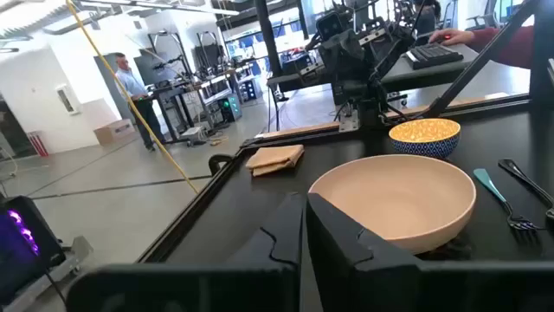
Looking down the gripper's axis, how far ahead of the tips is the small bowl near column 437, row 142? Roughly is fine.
35 centimeters
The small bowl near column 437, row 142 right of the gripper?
yes
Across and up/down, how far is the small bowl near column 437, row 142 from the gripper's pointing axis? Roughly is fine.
25 centimeters to the right and 8 centimeters down
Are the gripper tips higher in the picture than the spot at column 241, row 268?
yes
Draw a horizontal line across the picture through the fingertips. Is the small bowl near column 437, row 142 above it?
yes
